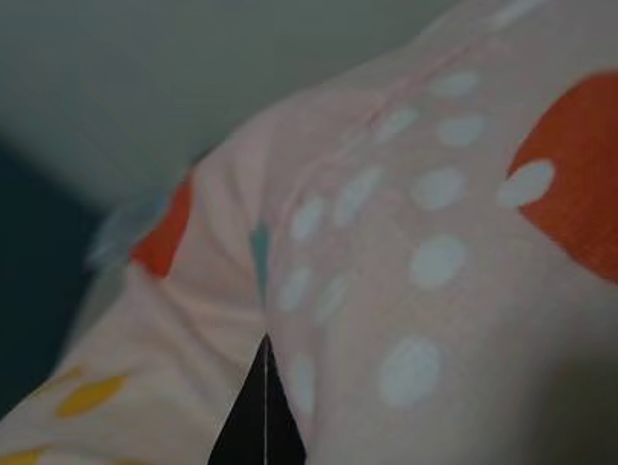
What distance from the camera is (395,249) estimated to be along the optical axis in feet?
0.219

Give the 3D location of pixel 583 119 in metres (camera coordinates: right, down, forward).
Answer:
(0.029, -0.012, 0.066)

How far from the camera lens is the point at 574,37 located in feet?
0.249

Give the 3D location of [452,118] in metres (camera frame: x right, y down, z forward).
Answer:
(0.017, -0.014, 0.076)

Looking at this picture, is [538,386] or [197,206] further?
[197,206]

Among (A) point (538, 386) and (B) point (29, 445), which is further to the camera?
(B) point (29, 445)

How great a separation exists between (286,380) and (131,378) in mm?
59

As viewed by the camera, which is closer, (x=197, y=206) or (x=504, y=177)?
(x=504, y=177)

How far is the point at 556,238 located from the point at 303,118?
0.224 feet

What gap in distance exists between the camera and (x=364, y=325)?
64 millimetres

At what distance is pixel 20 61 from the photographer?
0.904m

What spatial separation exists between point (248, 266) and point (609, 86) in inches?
2.82

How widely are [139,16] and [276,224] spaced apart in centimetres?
83.9

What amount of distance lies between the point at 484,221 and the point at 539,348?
0.014m

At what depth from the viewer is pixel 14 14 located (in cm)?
85.1

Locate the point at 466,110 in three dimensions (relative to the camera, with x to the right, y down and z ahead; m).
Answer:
(0.019, -0.015, 0.076)

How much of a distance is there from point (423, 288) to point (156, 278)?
8.7cm

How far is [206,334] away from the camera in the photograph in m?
0.121

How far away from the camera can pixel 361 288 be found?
66mm

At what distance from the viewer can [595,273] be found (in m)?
0.061

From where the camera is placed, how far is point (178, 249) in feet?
0.442
